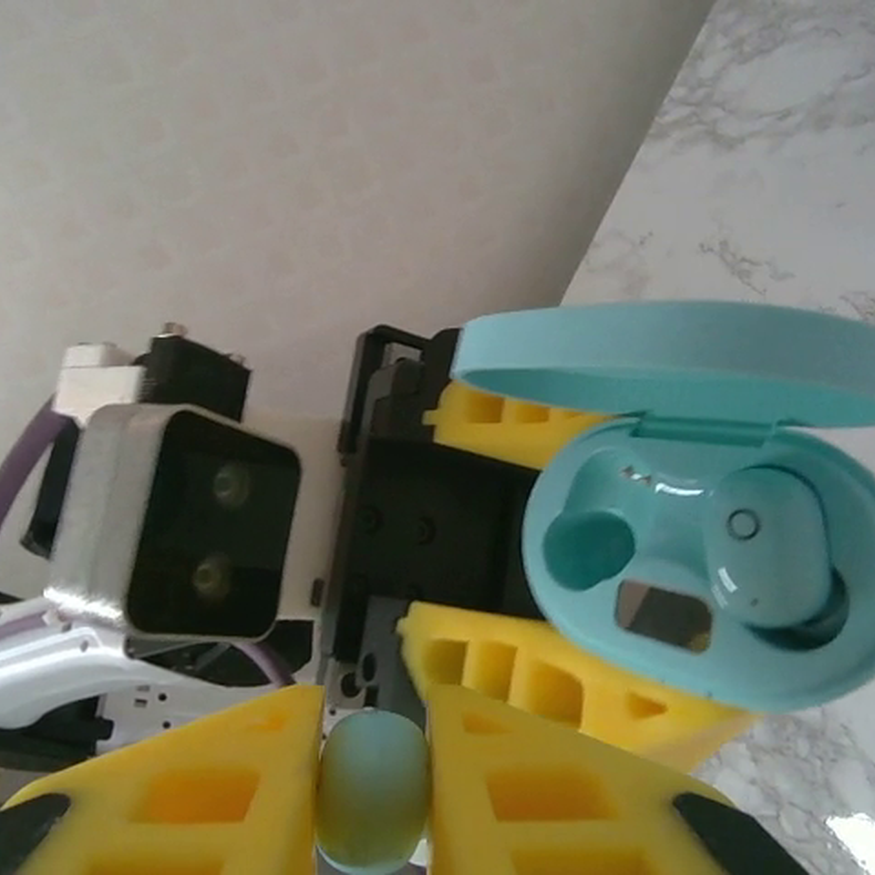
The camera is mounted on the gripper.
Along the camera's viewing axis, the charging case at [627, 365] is 0.081 m out.
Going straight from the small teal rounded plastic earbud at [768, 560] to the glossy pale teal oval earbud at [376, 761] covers 0.057 m.
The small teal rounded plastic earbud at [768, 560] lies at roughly 0.094 m from the camera.
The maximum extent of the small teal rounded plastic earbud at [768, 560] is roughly 0.021 m.
